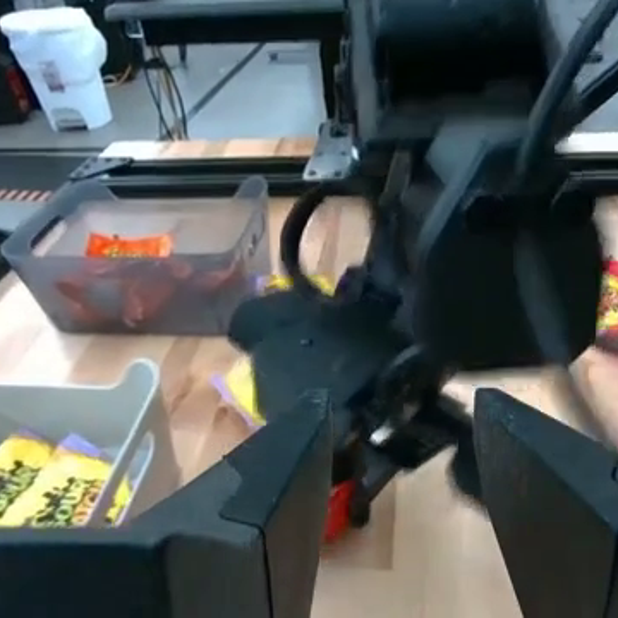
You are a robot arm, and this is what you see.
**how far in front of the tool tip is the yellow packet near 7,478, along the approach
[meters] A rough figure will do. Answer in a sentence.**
Along the gripper's pointing direction, the yellow packet near 7,478 lies ahead of the fingertips by 0.17 meters.

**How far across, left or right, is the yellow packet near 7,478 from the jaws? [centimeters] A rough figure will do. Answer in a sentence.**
The horizontal offset in the image from the tool tip to the yellow packet near 7,478 is 21 centimeters to the left.

